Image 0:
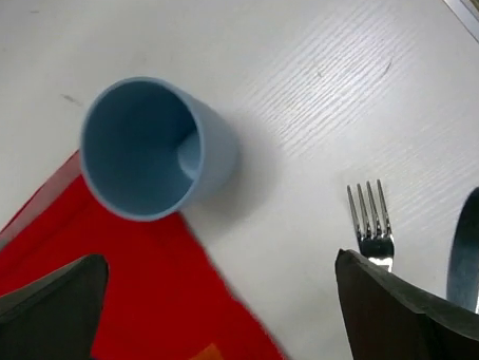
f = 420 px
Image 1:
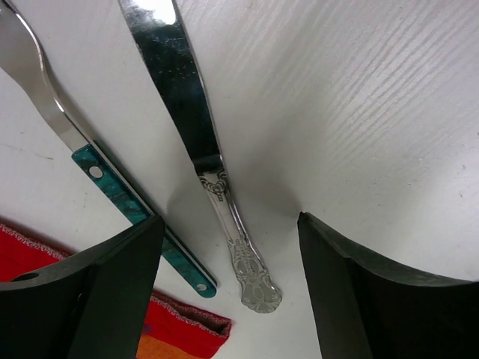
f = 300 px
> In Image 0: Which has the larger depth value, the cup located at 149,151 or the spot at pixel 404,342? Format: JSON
{"value": "cup located at 149,151"}
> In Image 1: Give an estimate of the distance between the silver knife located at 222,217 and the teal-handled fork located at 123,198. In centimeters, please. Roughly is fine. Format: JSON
{"value_cm": 5}
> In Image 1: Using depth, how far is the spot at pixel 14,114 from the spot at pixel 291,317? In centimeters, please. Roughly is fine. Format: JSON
{"value_cm": 20}
